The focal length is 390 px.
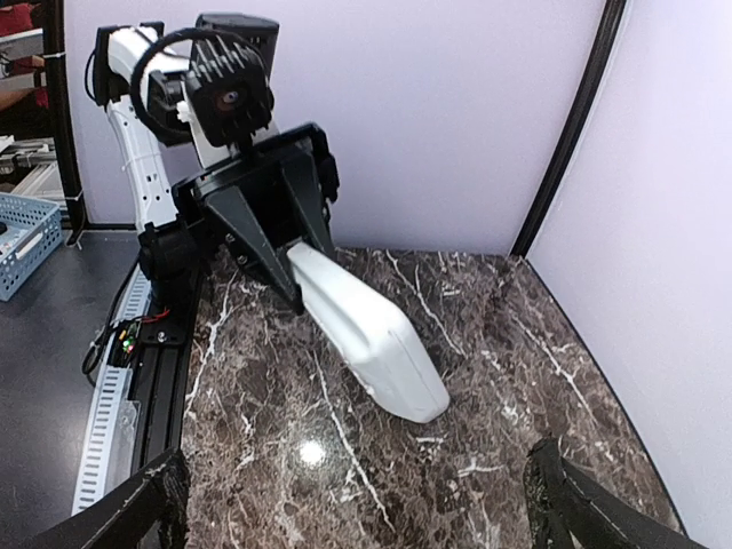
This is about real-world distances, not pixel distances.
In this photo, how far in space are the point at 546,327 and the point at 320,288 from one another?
0.669 metres

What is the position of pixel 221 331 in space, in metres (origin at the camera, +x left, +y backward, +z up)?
(0.201, -0.562, -0.084)

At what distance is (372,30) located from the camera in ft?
1.858

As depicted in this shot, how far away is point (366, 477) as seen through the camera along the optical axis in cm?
42.7

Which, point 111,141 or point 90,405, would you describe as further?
point 111,141

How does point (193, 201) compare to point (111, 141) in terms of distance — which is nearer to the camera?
point (193, 201)

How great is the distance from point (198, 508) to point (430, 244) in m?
0.708

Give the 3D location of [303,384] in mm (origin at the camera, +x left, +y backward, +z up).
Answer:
(71, -518, -149)

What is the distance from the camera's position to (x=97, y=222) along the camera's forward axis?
69.3 cm

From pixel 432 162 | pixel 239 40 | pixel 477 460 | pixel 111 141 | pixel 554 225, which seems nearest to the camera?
pixel 239 40

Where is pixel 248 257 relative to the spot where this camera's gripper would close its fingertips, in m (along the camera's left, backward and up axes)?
(0.065, -0.139, 0.063)

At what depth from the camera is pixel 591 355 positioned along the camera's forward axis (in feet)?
2.162

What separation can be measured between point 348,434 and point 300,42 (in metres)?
0.593

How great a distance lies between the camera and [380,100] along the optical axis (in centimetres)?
65.2

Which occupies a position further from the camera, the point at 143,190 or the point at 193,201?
the point at 143,190

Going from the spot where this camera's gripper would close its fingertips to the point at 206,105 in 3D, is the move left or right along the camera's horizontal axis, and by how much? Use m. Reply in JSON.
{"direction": "left", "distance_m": 0.065}

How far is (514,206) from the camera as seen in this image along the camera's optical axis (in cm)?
86.0

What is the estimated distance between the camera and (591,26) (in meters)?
0.599

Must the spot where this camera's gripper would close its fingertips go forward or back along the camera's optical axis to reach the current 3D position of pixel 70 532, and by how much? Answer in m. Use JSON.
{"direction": "back", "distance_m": 0.044}

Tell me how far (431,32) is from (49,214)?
762mm

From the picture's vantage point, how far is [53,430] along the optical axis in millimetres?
367

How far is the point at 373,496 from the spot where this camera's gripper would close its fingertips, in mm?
379

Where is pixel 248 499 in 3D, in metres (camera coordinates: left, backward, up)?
(0.119, -0.379, -0.251)

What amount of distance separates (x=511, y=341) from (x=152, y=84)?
0.652 m

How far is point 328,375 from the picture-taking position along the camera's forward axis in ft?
1.763

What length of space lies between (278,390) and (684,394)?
64.4 cm

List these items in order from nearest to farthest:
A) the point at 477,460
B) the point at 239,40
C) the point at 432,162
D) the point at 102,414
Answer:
the point at 239,40
the point at 102,414
the point at 477,460
the point at 432,162
